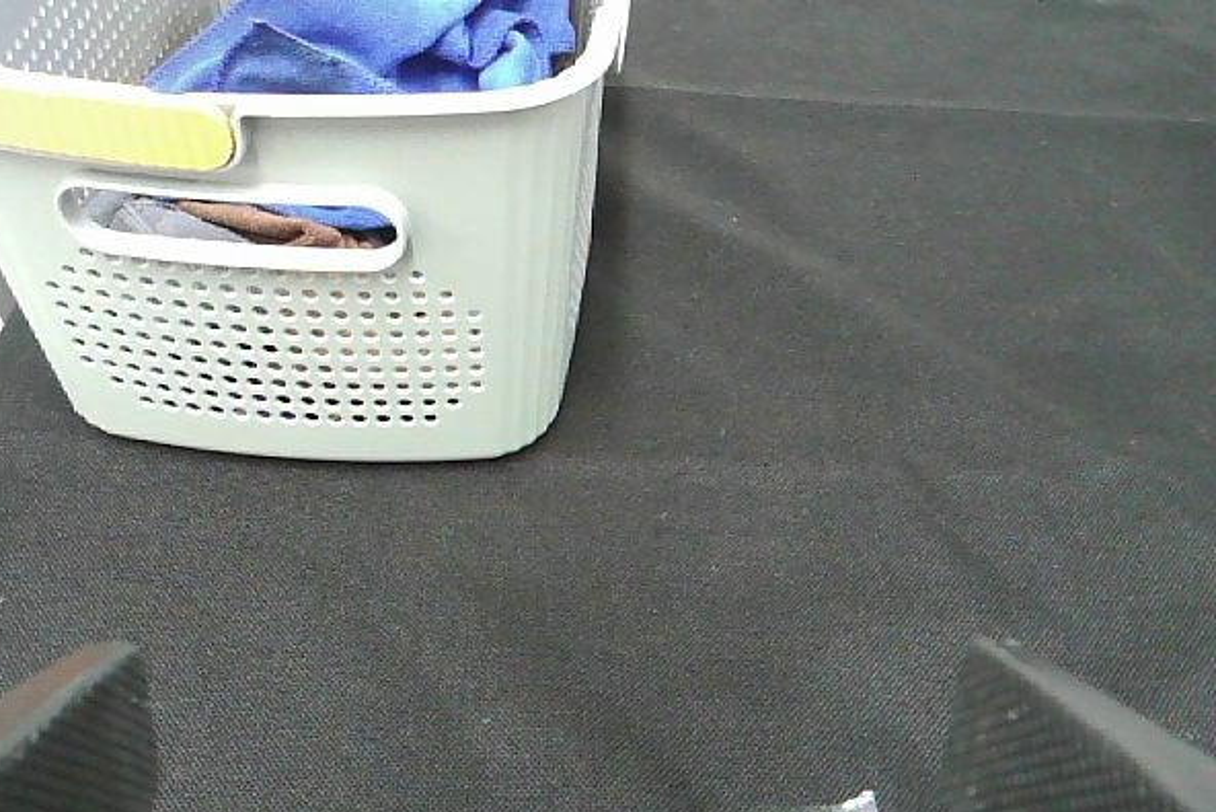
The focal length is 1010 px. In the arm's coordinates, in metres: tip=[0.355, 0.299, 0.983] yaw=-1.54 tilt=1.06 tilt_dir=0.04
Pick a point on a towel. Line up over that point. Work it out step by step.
Towel: at (268, 46)
Spot straight below the gripper: below the picture
Gap right in the picture: about -0.130 m
Gap up in the picture: about 0.392 m
Picture right, in the arm's axes = (cos(yaw), sin(yaw)) = (cos(-1.54), sin(-1.54)) = (0.031, -1.000)
Picture up, in the arm's axes = (-sin(yaw), cos(yaw)) = (1.000, 0.031)
Move = gap right * picture right + gap up * picture up = -0.130 * (0.031, -1.000) + 0.392 * (1.000, 0.031) = (0.388, 0.142) m
Goal = tip + move = (0.355, 0.299) + (0.388, 0.142) = (0.743, 0.441) m
Distance to move = sqrt(0.388^2 + 0.142^2) = 0.413 m
Lined up before moving (within 0.02 m)? 0.413 >= 0.02, so no
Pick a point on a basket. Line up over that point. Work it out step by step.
Basket: at (424, 348)
Spot straight below the gripper: below the picture
Gap right in the picture: about -0.049 m
Gap up in the picture: about 0.237 m
Picture right, in the arm's axes = (cos(yaw), sin(yaw)) = (cos(-1.54), sin(-1.54)) = (0.031, -1.000)
Picture up, in the arm's axes = (-sin(yaw), cos(yaw)) = (1.000, 0.031)
Move = gap right * picture right + gap up * picture up = -0.049 * (0.031, -1.000) + 0.237 * (1.000, 0.031) = (0.235, 0.056) m
Goal = tip + move = (0.355, 0.299) + (0.235, 0.056) = (0.590, 0.355) m
Distance to move = sqrt(0.235^2 + 0.056^2) = 0.242 m
Lined up before moving (within 0.02 m)? 0.242 >= 0.02, so no
